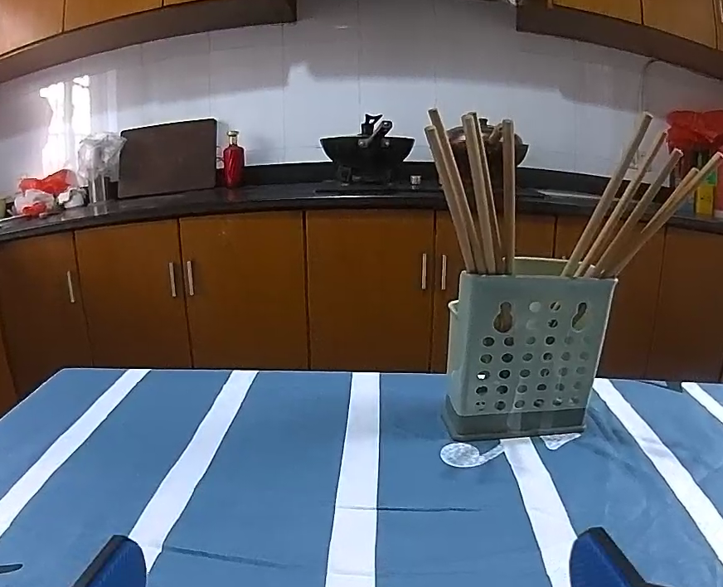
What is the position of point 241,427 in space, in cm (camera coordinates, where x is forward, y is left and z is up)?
(43.2, 10.6, -11.6)

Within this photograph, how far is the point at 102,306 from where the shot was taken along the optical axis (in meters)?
1.538

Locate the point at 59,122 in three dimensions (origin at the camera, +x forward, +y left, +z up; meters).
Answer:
(1.942, 1.339, 0.840)

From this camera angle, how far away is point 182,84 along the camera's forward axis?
6.324ft

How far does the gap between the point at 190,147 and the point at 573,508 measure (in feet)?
6.443

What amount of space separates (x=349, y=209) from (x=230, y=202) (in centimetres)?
35.6

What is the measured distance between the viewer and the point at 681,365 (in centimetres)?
161.6

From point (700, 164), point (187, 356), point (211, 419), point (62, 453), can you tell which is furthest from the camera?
point (700, 164)

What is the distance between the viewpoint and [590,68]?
1.914m

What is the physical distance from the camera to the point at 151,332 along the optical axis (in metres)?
1.563

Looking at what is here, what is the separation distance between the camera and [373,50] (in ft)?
6.264

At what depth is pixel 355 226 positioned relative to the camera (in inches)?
59.19

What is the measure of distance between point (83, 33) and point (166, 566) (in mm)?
2000

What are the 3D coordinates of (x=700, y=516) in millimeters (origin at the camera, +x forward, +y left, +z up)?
(294, -257, -153)

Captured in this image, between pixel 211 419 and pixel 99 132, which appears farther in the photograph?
pixel 99 132

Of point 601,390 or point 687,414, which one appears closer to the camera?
point 687,414

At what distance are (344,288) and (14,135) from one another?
180.4 centimetres

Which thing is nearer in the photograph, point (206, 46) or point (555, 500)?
point (555, 500)

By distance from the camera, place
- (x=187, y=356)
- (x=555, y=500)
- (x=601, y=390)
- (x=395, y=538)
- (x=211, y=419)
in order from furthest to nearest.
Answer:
(x=187, y=356)
(x=601, y=390)
(x=211, y=419)
(x=555, y=500)
(x=395, y=538)

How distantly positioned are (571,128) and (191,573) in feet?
7.130

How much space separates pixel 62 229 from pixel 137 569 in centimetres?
168.3

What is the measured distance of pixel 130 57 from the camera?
1890 mm

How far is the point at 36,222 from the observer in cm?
155.8
